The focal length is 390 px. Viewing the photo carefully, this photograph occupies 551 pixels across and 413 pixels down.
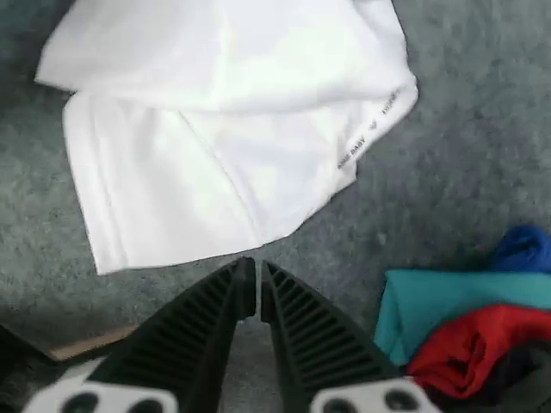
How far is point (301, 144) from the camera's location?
245 mm

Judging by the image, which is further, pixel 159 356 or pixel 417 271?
pixel 417 271

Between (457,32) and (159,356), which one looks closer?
(159,356)

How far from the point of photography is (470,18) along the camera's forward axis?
0.247 metres

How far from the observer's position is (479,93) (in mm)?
256

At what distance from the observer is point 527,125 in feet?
0.867

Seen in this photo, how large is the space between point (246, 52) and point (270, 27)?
0.020 meters

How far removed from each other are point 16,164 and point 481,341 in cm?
28.0

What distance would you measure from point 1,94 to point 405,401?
0.833 ft

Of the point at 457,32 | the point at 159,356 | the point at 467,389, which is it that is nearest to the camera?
the point at 159,356

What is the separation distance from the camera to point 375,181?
0.258m

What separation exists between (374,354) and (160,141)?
0.189 meters

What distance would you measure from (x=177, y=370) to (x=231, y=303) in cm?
2.9

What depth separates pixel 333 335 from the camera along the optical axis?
0.314 feet

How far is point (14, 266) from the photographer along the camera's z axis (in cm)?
23.8

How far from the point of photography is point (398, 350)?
0.845ft

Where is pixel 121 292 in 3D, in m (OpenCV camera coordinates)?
(-0.104, 0.055, 0.250)

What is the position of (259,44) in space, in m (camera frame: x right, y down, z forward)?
(-0.014, -0.096, 0.230)

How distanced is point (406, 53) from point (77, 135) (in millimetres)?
206

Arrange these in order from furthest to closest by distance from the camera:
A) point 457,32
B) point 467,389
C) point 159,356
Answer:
point 457,32 → point 467,389 → point 159,356

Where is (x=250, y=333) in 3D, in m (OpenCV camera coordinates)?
(-0.023, 0.087, 0.266)

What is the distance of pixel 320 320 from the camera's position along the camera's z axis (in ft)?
0.334

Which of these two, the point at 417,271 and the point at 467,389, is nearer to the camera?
the point at 467,389
